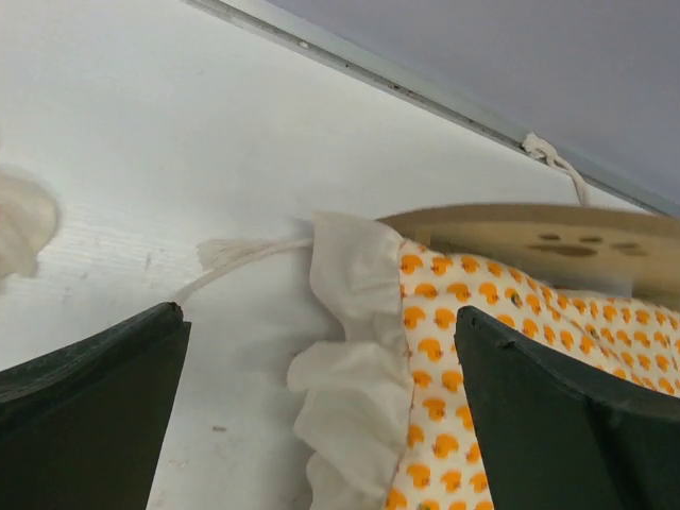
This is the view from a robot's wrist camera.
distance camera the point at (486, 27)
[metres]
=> 0.421
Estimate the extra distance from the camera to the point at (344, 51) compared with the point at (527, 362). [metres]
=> 0.376
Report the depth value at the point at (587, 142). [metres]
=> 0.596
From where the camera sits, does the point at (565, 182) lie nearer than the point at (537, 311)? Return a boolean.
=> False
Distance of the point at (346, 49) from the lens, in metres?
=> 0.471
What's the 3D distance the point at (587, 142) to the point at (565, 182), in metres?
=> 0.056
